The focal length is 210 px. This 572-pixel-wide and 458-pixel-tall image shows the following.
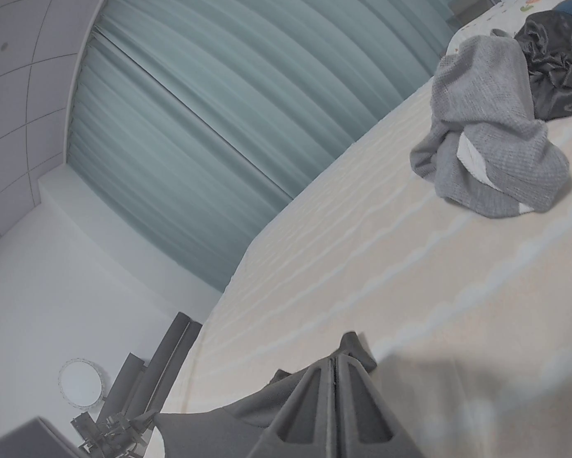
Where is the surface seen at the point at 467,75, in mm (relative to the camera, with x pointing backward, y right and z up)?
(-139, 169, 160)

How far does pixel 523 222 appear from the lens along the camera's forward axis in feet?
0.339

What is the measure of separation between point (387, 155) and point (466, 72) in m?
0.331

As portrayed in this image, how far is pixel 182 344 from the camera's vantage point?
75.46 inches

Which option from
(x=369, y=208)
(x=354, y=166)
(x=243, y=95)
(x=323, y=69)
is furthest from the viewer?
(x=243, y=95)

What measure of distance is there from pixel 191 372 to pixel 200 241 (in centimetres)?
165.2

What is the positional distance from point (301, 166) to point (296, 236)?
0.911 m

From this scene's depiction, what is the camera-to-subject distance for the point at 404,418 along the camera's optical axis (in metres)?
0.094

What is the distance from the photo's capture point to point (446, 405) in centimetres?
7.9

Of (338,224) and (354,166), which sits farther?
(354,166)

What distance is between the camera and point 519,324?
0.071 meters

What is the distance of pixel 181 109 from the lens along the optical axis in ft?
4.757

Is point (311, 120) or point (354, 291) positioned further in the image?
point (311, 120)

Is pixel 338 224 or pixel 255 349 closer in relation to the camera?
pixel 255 349

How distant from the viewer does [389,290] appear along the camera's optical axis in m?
0.191

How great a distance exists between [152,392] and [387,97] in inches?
112.81

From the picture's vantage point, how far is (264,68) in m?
1.174

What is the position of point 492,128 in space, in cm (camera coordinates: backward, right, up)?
(-12.0, 16.8, 9.2)

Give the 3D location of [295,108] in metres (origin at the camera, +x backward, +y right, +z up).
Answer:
(-1.248, 0.037, 0.743)

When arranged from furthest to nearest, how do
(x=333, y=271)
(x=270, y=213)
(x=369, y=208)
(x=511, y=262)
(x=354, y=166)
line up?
(x=270, y=213)
(x=354, y=166)
(x=369, y=208)
(x=333, y=271)
(x=511, y=262)

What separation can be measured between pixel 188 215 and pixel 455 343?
85.65 inches

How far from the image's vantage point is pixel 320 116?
1226 mm

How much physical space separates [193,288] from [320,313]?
2.506m
